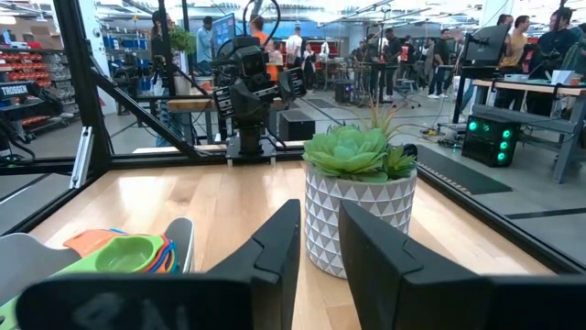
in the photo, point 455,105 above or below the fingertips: above
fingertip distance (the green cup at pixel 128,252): 24 cm
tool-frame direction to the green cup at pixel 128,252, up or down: down
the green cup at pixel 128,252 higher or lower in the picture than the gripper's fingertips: lower
